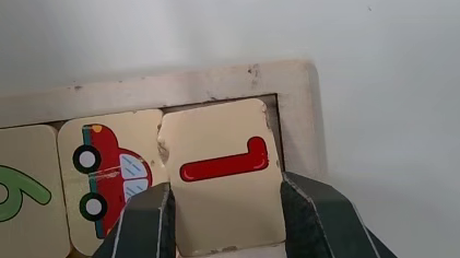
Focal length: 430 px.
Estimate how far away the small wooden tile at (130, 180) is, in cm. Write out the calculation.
True size ≈ 2.6 cm
Opposite edges: (65, 189), (166, 176)
Apparent size = √((166 − 65)² + (189 − 176)²) = 102 px
Depth = focal length × true size / apparent size = 430 × 2.6 / 102 = 11.0 cm
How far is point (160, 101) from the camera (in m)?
0.110
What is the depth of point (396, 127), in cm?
10.8
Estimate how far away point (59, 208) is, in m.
0.112
